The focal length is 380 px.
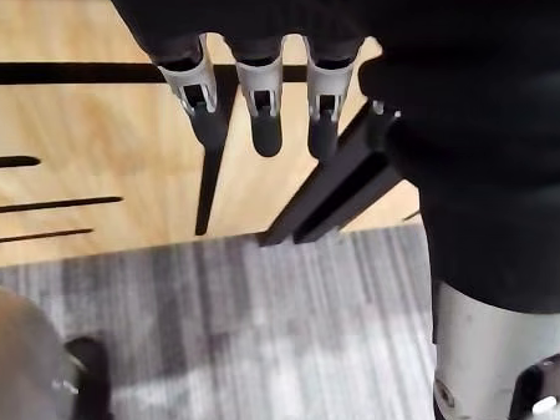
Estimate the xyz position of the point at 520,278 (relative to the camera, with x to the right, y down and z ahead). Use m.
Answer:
(0.049, 0.014, 0.073)

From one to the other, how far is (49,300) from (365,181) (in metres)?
0.52

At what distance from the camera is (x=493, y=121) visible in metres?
0.06

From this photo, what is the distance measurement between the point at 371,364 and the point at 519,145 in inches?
27.74

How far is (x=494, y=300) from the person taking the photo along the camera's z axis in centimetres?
7.9

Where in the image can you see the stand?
[34, 74]

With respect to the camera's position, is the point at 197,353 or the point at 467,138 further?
the point at 197,353

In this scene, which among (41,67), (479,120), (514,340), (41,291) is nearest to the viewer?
(479,120)

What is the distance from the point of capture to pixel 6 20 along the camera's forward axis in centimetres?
19.8

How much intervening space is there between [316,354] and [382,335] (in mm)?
140

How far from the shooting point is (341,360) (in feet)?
2.20

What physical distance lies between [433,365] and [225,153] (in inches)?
24.25

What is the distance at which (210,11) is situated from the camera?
8.2 centimetres

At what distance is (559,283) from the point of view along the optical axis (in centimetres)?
7.0

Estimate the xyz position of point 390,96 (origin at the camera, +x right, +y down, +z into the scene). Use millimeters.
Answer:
(21, -22, 74)

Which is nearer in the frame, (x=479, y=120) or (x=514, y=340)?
(x=479, y=120)

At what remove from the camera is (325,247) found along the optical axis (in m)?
0.74

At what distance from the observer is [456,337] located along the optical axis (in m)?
0.10
